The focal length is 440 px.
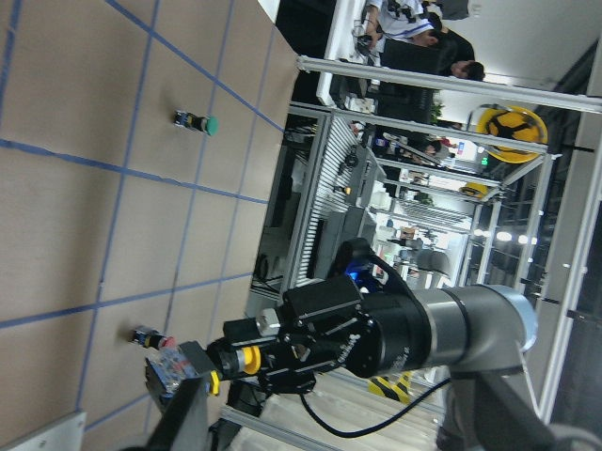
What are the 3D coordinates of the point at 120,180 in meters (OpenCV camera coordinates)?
(-0.319, -0.075, 0.747)

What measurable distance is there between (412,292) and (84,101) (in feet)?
1.753

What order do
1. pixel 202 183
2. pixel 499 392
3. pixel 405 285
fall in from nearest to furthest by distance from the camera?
1. pixel 499 392
2. pixel 405 285
3. pixel 202 183

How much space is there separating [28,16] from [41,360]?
48.4 centimetres

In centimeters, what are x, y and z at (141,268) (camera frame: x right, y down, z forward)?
(-32.5, 8.5, 85.6)

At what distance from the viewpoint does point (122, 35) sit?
0.676 meters

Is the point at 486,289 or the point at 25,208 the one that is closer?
the point at 486,289

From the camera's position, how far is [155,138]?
808 mm

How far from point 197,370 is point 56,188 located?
388 mm

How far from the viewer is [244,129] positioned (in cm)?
113.2

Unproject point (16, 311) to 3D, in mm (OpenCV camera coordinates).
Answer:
(-401, 119, 602)

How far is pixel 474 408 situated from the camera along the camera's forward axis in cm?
13.8

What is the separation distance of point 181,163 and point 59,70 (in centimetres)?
33.5

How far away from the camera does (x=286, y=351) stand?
394 millimetres

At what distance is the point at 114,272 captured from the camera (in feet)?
2.570

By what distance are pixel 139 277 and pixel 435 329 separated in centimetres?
63.6

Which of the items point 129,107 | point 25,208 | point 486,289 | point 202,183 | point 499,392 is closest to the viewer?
point 499,392

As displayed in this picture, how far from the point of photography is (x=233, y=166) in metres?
1.131

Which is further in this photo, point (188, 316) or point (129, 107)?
point (188, 316)

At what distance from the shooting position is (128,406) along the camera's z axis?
91.8 centimetres

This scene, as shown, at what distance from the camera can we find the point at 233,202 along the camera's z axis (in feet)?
3.869

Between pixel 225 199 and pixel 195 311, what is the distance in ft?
0.968
